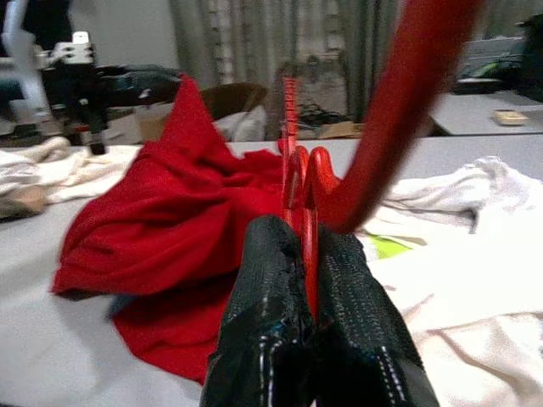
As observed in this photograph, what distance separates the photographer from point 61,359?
0.27 meters

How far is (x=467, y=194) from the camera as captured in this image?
38.9cm

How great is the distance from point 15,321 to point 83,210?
0.15 meters

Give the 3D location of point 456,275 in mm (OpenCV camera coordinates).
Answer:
(130, 51, 240)

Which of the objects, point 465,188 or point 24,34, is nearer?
point 24,34

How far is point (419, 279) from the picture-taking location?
237 millimetres

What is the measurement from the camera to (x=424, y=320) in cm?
21.2

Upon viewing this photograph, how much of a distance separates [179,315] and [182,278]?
5.1 centimetres

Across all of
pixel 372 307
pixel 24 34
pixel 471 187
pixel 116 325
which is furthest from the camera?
pixel 471 187

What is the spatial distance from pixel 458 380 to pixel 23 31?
0.34 metres

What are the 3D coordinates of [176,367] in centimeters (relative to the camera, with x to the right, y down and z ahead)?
(-6.7, 11.8, 24.6)

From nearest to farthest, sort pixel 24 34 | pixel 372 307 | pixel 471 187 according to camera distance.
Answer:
pixel 372 307, pixel 24 34, pixel 471 187

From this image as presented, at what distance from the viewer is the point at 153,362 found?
254mm

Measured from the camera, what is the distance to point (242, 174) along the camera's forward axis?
12.97 inches

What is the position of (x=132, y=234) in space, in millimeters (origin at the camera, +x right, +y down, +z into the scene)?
(-101, 23, 252)

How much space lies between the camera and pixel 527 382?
0.18 m

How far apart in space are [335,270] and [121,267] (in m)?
0.22

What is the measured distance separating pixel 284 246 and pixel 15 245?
54.4cm

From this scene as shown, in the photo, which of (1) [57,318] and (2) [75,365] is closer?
(2) [75,365]

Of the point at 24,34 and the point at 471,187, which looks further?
the point at 471,187

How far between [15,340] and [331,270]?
0.34 metres

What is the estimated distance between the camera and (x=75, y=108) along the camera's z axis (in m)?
0.28

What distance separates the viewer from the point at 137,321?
28.8cm
